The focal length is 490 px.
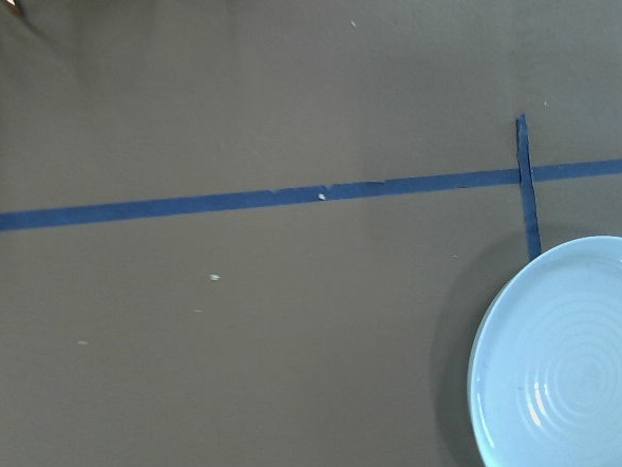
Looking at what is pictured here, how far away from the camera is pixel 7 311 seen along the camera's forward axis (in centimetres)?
25.8

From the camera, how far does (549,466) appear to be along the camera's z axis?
30.4cm

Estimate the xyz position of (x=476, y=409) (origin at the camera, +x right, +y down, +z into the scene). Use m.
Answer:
(0.100, 0.106, 0.294)

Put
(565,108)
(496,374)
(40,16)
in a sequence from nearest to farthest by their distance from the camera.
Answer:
(40,16) < (496,374) < (565,108)

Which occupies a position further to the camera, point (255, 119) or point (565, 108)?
point (565, 108)

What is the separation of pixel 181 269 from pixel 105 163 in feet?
0.235

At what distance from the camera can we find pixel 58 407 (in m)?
0.259

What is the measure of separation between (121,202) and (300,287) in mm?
111

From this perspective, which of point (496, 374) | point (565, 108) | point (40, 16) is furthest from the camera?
point (565, 108)

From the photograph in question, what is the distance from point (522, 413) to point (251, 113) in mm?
247

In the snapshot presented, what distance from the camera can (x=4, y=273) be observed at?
25.9 centimetres

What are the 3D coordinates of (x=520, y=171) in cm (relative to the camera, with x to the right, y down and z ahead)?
(13.7, -4.0, 32.0)

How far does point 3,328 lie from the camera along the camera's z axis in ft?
0.843

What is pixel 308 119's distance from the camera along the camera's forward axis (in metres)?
0.295

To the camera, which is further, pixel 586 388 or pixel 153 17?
pixel 586 388

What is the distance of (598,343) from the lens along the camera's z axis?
0.316 meters

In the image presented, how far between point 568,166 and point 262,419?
256 millimetres

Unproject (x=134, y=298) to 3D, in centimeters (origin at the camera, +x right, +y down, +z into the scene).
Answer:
(-9.7, 3.6, 27.0)

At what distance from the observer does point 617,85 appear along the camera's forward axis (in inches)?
13.41

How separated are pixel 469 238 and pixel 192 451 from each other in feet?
0.680

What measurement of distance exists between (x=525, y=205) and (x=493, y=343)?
0.092 meters

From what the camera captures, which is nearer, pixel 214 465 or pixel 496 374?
pixel 214 465

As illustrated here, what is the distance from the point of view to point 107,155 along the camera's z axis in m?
0.272
